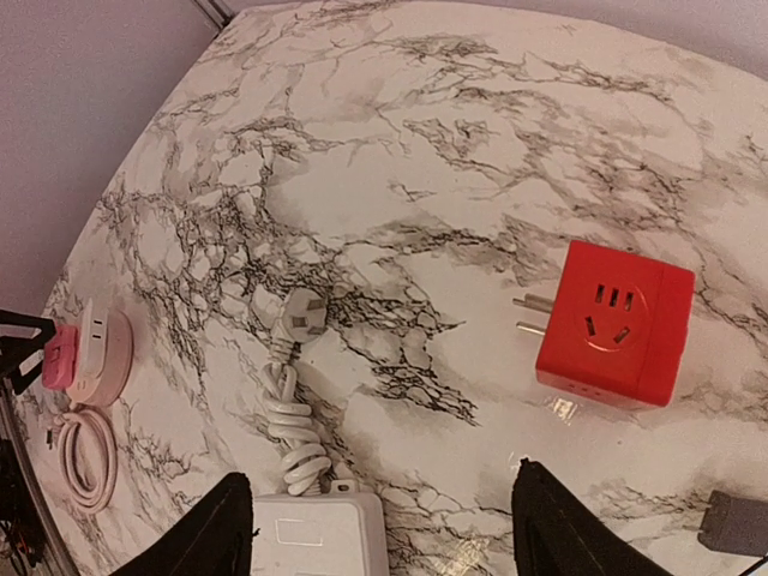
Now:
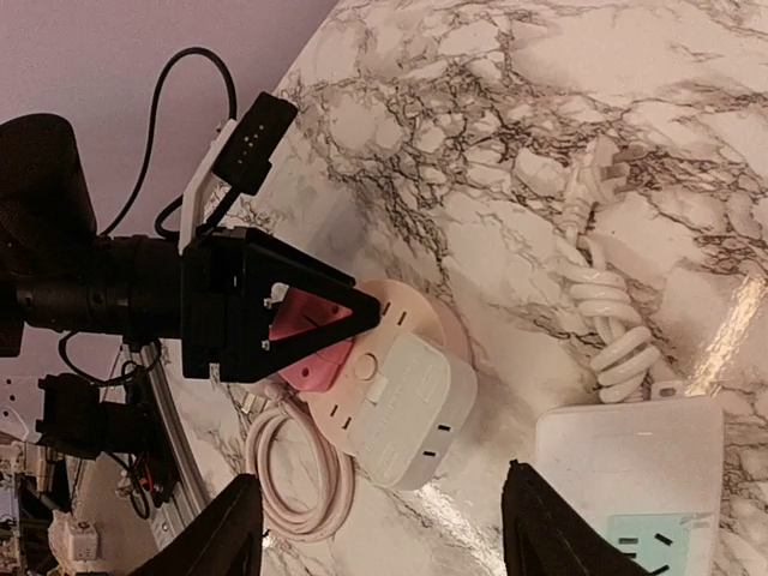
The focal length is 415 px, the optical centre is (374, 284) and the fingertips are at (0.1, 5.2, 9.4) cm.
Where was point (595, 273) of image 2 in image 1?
[279, 404]
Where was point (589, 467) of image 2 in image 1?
[278, 539]
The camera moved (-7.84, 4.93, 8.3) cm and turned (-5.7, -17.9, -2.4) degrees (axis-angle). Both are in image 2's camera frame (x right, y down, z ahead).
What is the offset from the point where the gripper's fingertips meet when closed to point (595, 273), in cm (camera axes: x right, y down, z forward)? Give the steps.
In image 1: (279, 404)
Lens distortion: too large to triangulate
Depth: about 15.8 cm
Right of the camera: about 9.4 cm
Down from the camera: about -0.5 cm
From the fingertips = (right, down, depth) - fingertips = (9.4, -0.5, 15.8) - (0.1, 5.2, 9.4) = (9.3, -5.7, 6.4) cm
Would closing now pinch that exact spot? no
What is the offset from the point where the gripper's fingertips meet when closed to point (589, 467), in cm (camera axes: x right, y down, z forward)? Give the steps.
In image 1: (278, 539)
Lens distortion: too large to triangulate
Depth: about 13.6 cm
Right of the camera: about 8.4 cm
Down from the camera: about 7.1 cm
From the fingertips = (right, down, depth) - fingertips = (8.4, 7.1, 13.6) - (0.1, 5.2, 9.4) = (8.3, 1.9, 4.2) cm
Would closing now pinch that exact spot? no
